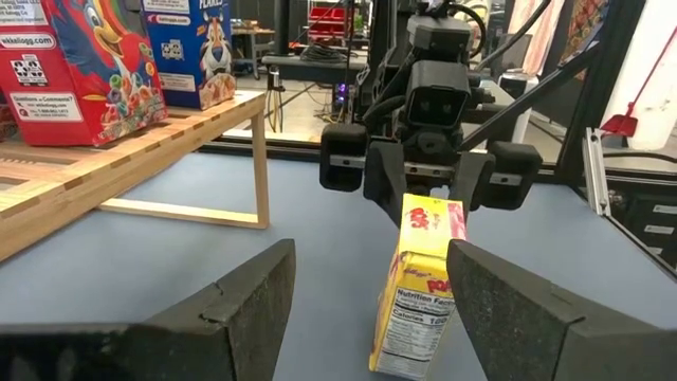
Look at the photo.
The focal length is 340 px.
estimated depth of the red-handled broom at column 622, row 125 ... 3521 millimetres
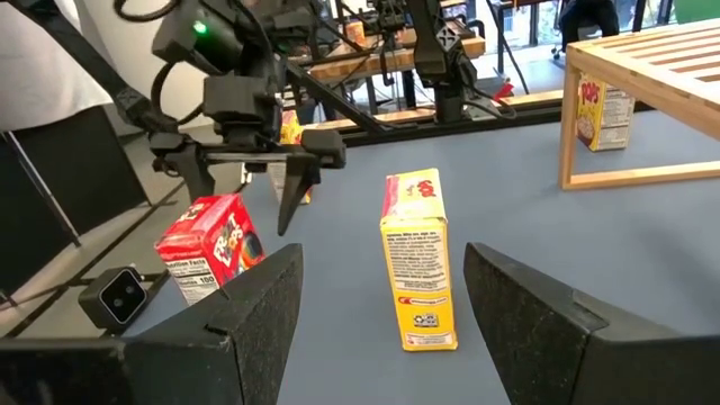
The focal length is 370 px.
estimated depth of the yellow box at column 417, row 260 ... 240 millimetres
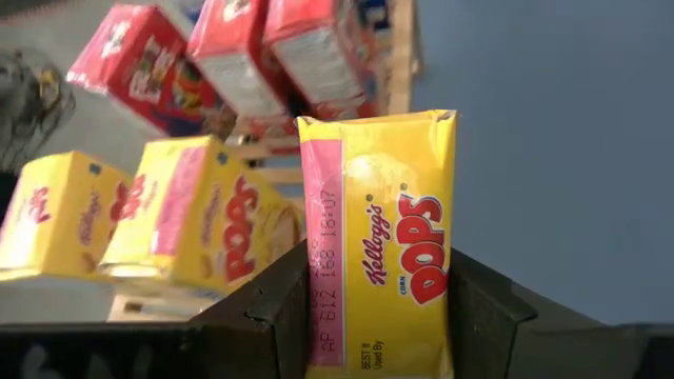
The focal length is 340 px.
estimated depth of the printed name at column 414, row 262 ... 78 millimetres
